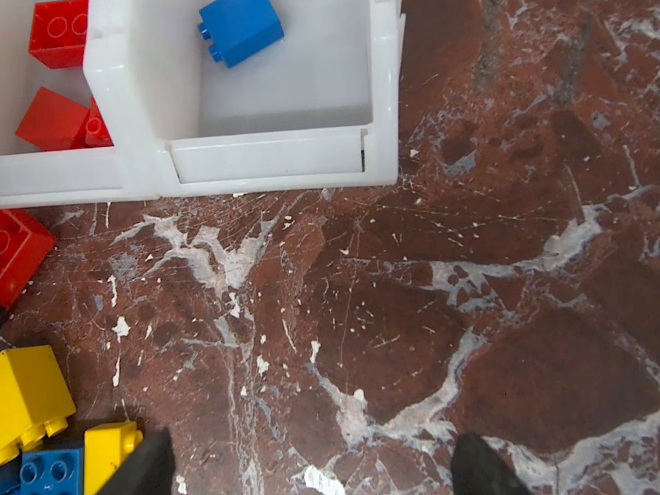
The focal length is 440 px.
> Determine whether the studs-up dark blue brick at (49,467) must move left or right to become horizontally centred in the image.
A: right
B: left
A: right
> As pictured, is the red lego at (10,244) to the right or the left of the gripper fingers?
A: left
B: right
A: left
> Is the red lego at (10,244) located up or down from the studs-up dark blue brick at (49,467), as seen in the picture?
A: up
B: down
A: up
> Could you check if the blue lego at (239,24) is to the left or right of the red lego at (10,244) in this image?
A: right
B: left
A: right
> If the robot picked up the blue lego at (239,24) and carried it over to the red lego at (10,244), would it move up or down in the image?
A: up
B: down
B: down
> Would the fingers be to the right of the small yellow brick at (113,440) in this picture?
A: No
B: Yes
B: Yes
